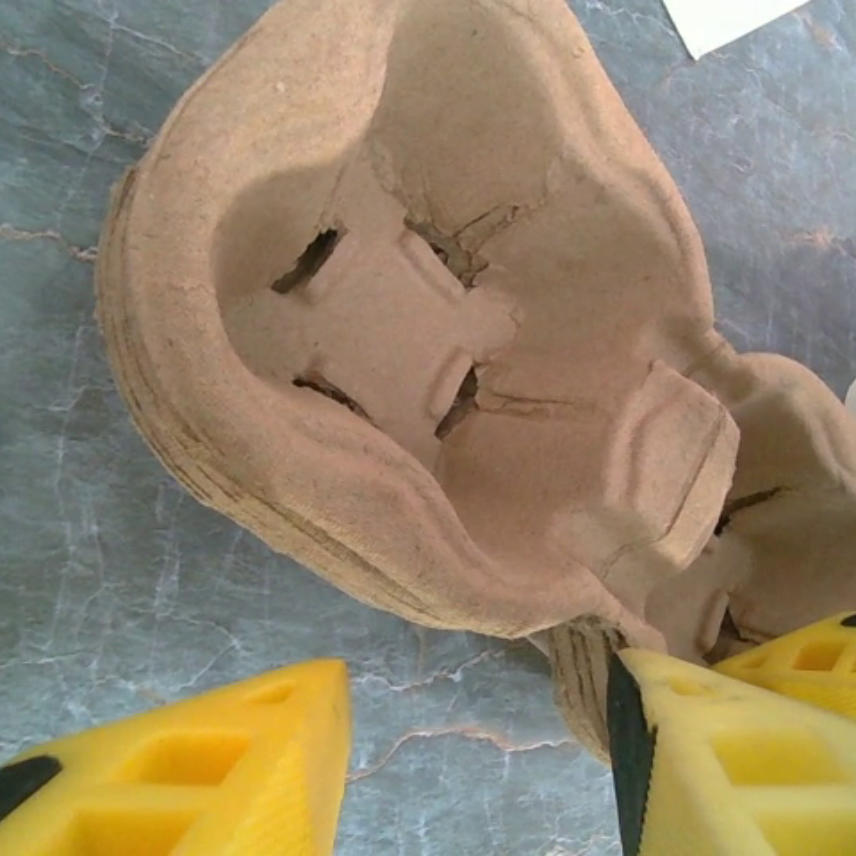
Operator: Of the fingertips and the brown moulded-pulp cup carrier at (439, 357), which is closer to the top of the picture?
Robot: The brown moulded-pulp cup carrier at (439, 357).
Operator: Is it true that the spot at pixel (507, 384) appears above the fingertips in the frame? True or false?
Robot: True.
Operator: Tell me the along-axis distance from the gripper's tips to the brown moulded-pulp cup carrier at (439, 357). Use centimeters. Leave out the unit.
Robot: 8.0
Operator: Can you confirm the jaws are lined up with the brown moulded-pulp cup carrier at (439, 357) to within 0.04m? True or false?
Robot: True.
